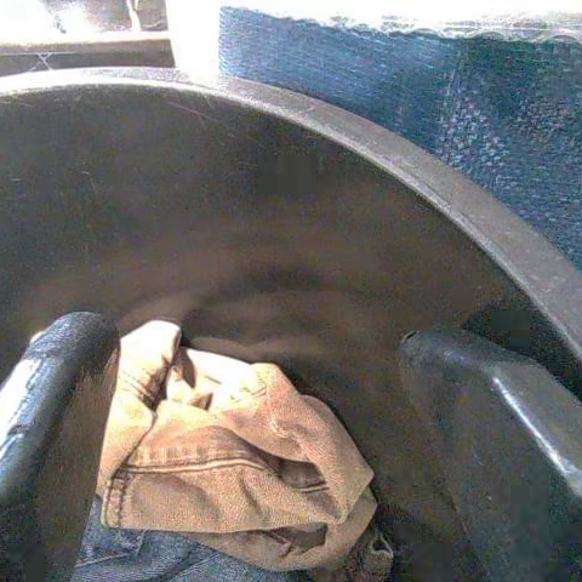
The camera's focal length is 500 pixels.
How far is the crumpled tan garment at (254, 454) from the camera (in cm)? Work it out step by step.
Physical size ≈ 8.1 cm
Endpoints: (228, 554), (278, 367)
Size in the image = sqrt((278 - 228)^2 + (554 - 367)^2) = 194 px
Distance = focal length * physical size / size in the image = 500 * 8.1 / 194 = 20.9 cm
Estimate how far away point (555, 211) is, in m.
0.184
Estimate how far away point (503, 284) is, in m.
0.089
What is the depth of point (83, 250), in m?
0.199
